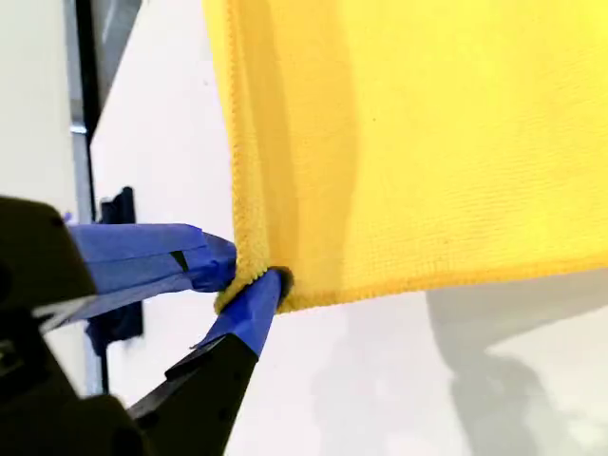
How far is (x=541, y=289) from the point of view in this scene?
0.580 feet

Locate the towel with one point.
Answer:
(427, 142)
